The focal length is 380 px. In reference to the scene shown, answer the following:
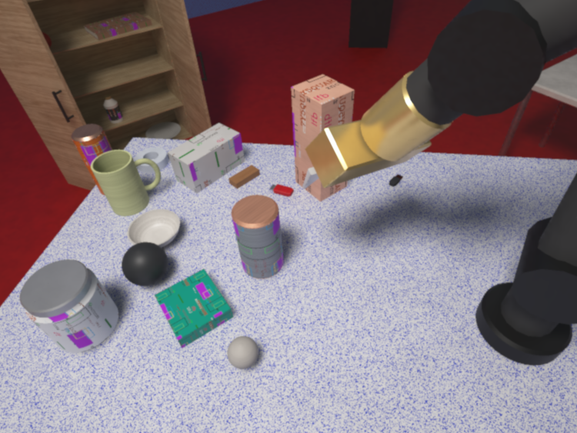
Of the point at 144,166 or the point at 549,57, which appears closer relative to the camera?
the point at 549,57

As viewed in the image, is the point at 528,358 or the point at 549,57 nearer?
the point at 549,57

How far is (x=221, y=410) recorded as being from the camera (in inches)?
18.11

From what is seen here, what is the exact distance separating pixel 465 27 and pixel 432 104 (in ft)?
0.247

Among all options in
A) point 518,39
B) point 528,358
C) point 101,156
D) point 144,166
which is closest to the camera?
point 518,39

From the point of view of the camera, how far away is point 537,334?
46.5 centimetres

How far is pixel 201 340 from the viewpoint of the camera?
0.525m

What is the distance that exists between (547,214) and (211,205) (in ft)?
1.944

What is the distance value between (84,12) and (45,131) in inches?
22.29

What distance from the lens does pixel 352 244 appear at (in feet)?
2.075

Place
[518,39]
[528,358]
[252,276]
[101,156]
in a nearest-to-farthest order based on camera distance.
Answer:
[518,39] < [528,358] < [252,276] < [101,156]

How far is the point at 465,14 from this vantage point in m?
0.274

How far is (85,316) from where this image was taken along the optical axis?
18.93 inches

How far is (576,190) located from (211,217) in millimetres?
532

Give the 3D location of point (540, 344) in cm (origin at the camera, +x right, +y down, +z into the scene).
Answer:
(30.4, 15.4, 46.1)

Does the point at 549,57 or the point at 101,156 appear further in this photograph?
the point at 101,156

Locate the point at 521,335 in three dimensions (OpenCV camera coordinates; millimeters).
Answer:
(286, 147, 470)

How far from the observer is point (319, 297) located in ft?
1.850

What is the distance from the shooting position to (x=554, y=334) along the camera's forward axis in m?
0.469

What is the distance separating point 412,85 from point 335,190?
0.371 metres

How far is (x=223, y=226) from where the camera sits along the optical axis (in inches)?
26.61

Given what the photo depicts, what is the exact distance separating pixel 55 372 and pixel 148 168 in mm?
416

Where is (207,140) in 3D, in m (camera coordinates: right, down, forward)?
(-0.158, -0.148, 0.744)
